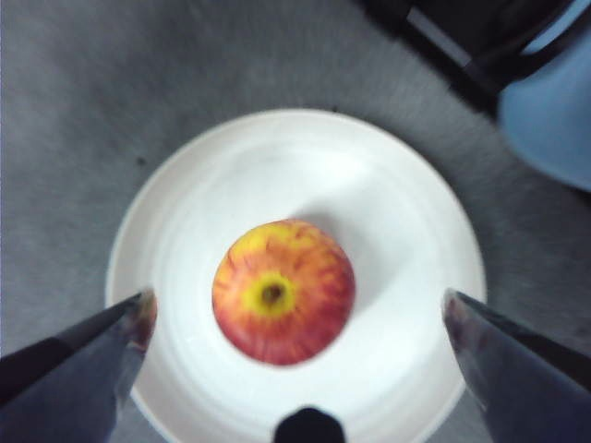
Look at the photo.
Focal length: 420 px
Along the gripper's forward direction, how far do the fingertips have left to the apple? About 0.039 metres
Robot, how far forward along the gripper's pointing direction is the plate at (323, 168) from your fingertips? About 0.121 metres
Where does the plate sit laterally compared with the fingertips? 0.013 metres right
Would the tool's pointing direction hit within 0.009 metres of the apple? Return a boolean. False
In image space from the wrist cam, does the gripper go up or down toward the plate? Up
